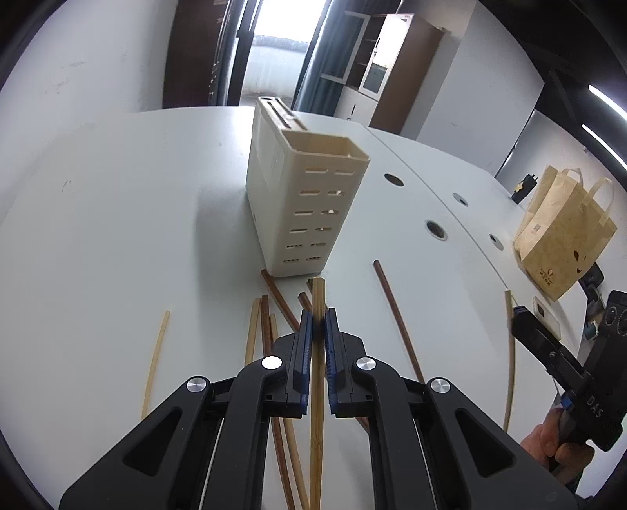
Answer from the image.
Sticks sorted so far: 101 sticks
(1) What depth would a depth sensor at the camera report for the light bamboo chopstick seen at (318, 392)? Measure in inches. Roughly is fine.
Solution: 4 in
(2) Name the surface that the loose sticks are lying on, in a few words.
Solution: A white tabletop.
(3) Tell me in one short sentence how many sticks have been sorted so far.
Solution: So far, 101 sticks have been sorted.
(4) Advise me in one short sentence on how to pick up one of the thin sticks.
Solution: Close the jaws gently around the middle of the stick and lift it straight up.
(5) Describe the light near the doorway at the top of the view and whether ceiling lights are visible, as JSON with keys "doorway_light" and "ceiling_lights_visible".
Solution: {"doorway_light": "bright", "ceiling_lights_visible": true}
